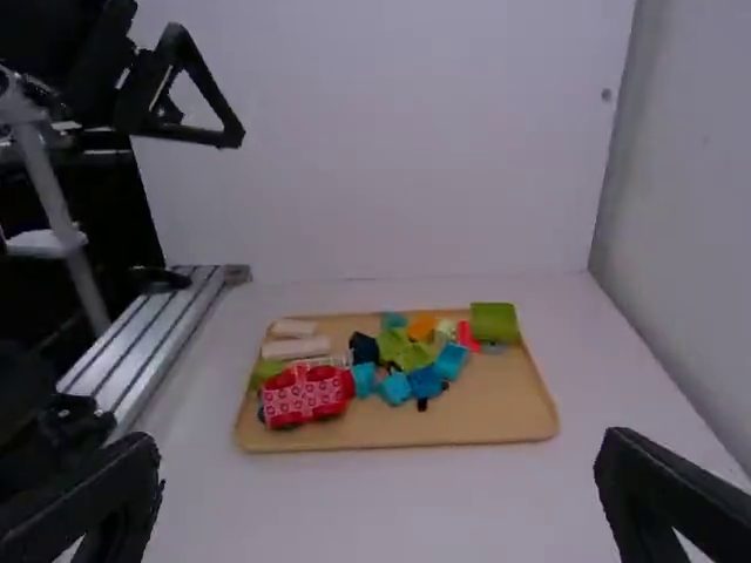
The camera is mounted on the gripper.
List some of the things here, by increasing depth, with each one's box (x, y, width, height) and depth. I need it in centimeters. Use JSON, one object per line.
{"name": "red toy block", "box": [261, 365, 93, 64], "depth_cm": 53.8}
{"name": "blue toy block", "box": [376, 372, 36, 34], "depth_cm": 56.4}
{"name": "wooden tray", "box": [235, 313, 324, 140], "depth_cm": 56.9}
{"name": "blue toy block", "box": [407, 365, 38, 35], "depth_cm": 56.9}
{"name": "blue toy block", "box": [351, 362, 26, 37], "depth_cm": 57.7}
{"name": "blue toy block", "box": [349, 332, 31, 33], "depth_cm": 60.3}
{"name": "blue toy block", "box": [434, 342, 35, 39], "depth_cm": 60.4}
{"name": "green toy block", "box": [250, 359, 36, 32], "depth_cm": 60.9}
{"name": "green toy block", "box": [394, 342, 43, 31], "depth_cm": 61.7}
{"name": "green toy block", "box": [377, 327, 34, 35], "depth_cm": 64.5}
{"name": "green toy block", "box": [471, 303, 50, 41], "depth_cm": 64.9}
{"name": "green toy block", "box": [434, 319, 22, 29], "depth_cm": 65.4}
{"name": "red toy block", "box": [456, 320, 25, 33], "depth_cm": 66.5}
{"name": "light wooden block", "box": [262, 335, 69, 25], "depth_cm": 66.9}
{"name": "orange toy block", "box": [407, 314, 31, 28], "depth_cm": 67.2}
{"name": "blue toy block", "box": [381, 312, 27, 20], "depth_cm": 70.5}
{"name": "light wooden block", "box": [270, 319, 47, 19], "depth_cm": 70.9}

